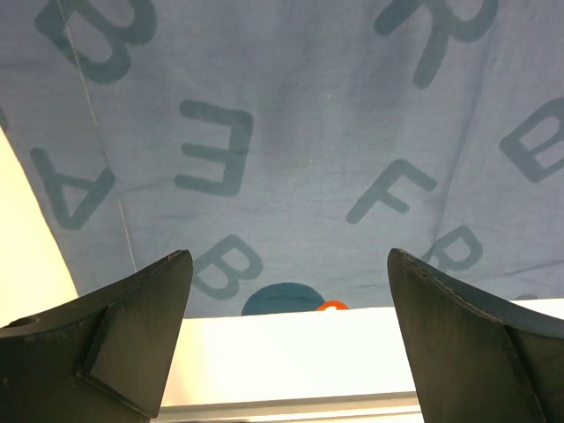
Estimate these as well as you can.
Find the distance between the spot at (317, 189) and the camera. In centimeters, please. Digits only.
22.7
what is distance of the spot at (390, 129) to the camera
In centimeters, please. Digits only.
20.6
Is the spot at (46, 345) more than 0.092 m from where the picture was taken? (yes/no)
no
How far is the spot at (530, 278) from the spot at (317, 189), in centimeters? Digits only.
20.6
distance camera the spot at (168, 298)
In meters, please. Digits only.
0.121
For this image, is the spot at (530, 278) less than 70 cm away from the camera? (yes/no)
yes
